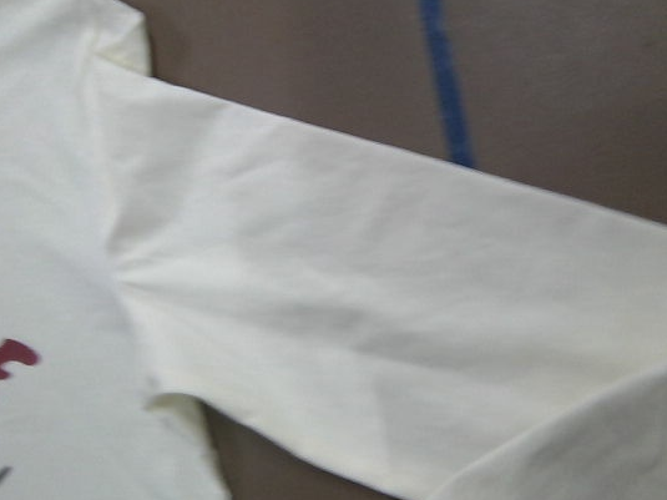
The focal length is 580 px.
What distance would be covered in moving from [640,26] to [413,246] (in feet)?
0.412

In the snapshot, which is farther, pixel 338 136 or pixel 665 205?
pixel 338 136

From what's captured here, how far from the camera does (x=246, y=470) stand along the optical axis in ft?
0.903

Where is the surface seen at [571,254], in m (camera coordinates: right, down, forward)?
(0.096, 0.002, 0.232)

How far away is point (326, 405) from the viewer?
263 millimetres

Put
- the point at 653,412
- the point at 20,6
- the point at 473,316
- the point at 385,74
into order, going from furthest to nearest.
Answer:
1. the point at 20,6
2. the point at 385,74
3. the point at 473,316
4. the point at 653,412

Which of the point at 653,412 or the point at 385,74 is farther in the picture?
the point at 385,74

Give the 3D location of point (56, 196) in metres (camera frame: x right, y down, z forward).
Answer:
(-0.155, -0.030, 0.324)

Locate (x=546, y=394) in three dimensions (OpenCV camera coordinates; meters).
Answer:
(0.086, 0.058, 0.232)

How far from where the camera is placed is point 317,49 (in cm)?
27.7

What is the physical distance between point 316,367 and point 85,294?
137mm

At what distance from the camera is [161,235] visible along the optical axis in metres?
0.300

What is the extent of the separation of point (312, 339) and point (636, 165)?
0.155 m

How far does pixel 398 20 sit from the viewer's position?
26.4cm

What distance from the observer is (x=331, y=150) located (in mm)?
271

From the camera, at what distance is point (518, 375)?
23.6 centimetres

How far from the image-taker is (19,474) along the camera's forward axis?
318 millimetres

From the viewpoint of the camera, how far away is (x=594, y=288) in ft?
0.751

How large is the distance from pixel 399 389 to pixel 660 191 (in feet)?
0.433

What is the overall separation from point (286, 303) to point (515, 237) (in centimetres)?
10.8

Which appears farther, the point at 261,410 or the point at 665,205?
the point at 261,410

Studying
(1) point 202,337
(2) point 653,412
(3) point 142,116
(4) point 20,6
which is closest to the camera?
(2) point 653,412

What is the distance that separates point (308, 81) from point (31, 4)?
0.188m
